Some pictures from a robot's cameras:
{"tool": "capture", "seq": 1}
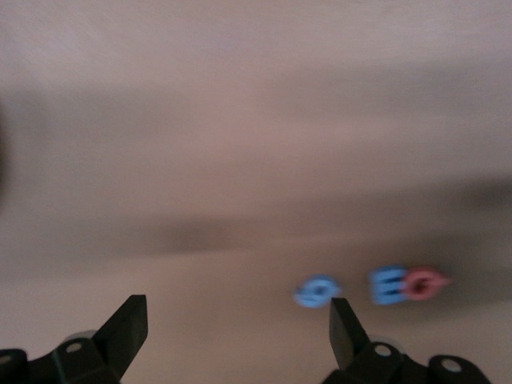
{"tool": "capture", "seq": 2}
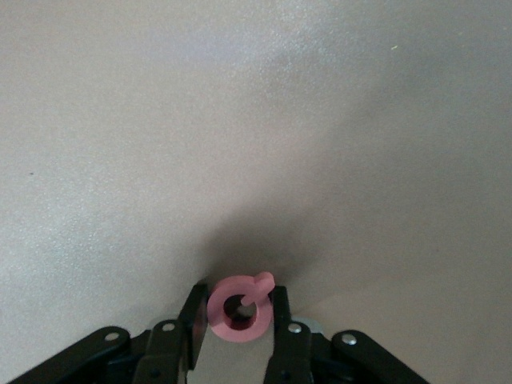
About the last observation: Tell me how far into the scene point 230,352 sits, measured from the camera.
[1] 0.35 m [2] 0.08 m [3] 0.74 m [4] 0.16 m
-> 4
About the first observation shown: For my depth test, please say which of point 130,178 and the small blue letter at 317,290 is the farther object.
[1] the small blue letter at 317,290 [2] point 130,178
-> 1
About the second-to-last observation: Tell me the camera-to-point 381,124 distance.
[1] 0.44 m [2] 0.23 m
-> 2
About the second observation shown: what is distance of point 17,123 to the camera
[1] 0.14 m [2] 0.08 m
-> 1
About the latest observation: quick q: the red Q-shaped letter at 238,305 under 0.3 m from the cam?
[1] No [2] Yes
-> 2
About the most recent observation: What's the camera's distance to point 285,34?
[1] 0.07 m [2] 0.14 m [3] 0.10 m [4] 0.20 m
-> 2
